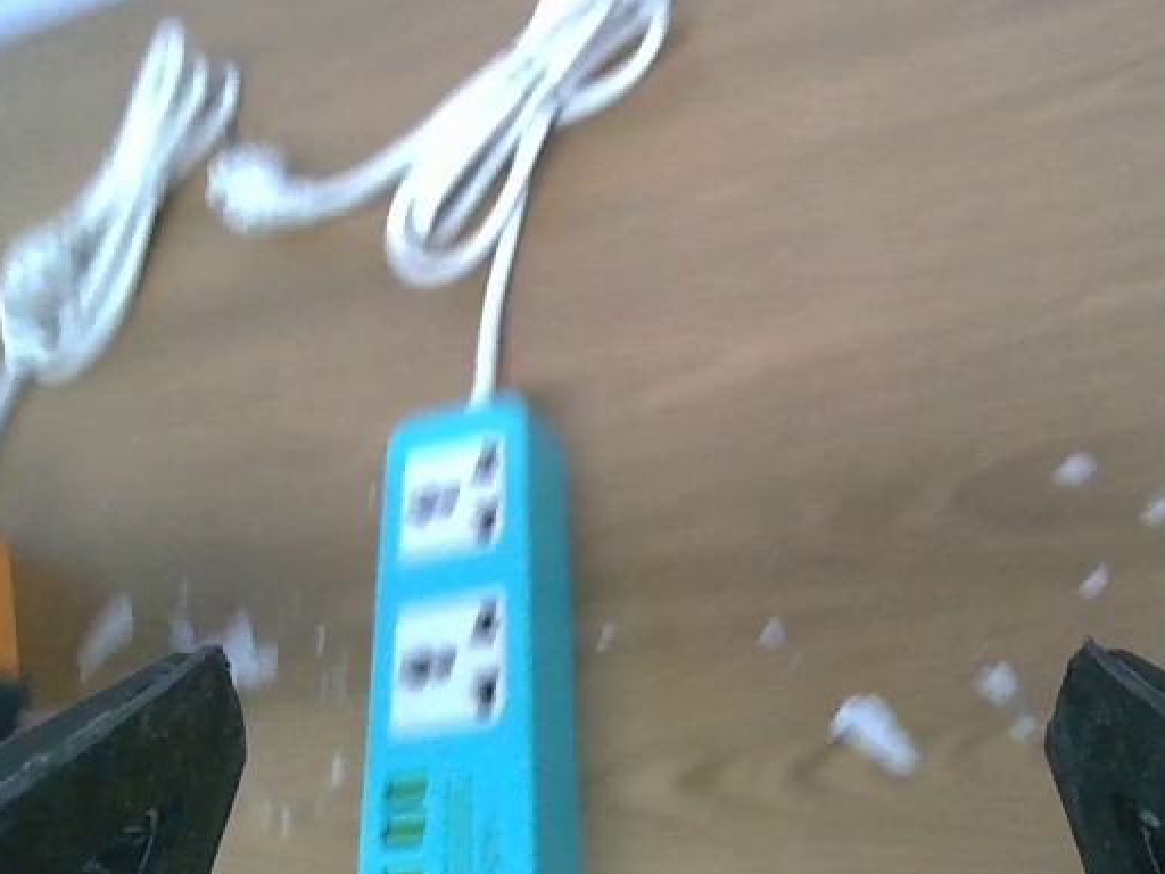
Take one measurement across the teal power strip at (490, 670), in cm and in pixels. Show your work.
True size ≈ 5.5 cm
Endpoints: (374, 670), (572, 670)
Size in pixels = 572 - 374 = 198 px
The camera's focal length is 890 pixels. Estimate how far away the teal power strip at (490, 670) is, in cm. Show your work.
Distance = focal length · true size / size in pixels = 890 · 5.5 / 198 = 24.7 cm
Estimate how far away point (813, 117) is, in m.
0.338
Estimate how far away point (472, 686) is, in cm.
23.9
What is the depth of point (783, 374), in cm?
29.0
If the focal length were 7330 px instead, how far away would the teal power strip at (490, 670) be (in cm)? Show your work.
Distance = focal length · true size / size in pixels = 7330 · 5.5 / 198 = 203.6 cm
